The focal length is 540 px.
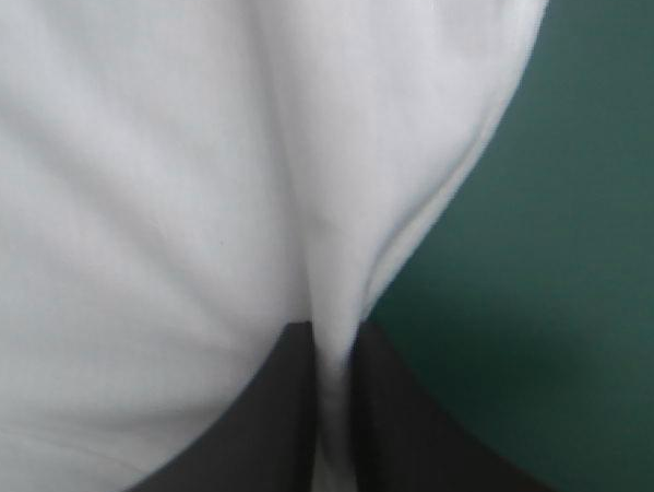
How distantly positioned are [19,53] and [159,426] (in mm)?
91

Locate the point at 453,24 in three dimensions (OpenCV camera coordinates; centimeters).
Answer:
(2.7, -4.7, 11.2)

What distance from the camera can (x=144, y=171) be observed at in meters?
0.121

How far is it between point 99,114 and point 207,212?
33mm

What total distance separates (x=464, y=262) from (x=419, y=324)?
0.057 feet

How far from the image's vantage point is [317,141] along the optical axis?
11.4 cm

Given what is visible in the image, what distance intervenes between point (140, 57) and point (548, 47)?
0.090m

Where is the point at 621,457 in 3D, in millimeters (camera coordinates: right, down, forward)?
(67, 48, 126)

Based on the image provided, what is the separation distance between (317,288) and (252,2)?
0.063 m

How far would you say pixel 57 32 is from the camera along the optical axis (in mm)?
120

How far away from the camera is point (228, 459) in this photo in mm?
71

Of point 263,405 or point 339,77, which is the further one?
point 339,77

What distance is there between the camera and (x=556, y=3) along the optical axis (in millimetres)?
114

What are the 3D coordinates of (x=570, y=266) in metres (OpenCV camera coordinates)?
(0.054, 0.004, 0.121)

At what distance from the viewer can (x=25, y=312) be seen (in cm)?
12.6

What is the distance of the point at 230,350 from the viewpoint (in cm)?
12.5

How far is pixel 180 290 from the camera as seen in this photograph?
0.407ft

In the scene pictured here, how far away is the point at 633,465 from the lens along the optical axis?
0.126m

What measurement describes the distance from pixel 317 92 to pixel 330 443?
75mm

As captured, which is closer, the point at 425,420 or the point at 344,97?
the point at 425,420
